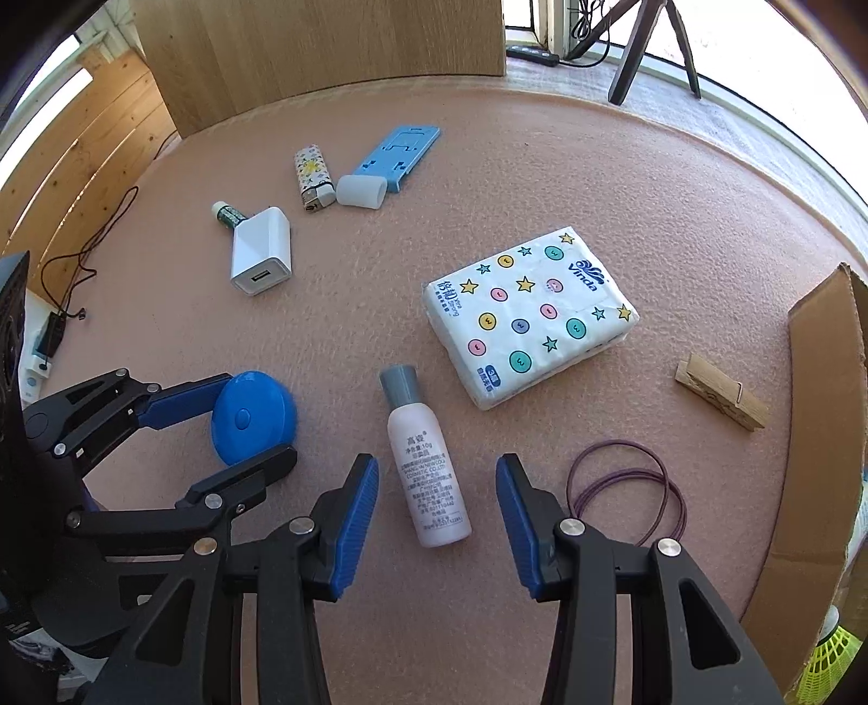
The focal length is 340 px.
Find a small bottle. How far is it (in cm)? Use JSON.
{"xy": [426, 461], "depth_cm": 11.9}
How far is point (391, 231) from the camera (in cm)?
17.7
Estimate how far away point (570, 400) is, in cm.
13.4
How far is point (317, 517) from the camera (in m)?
0.08
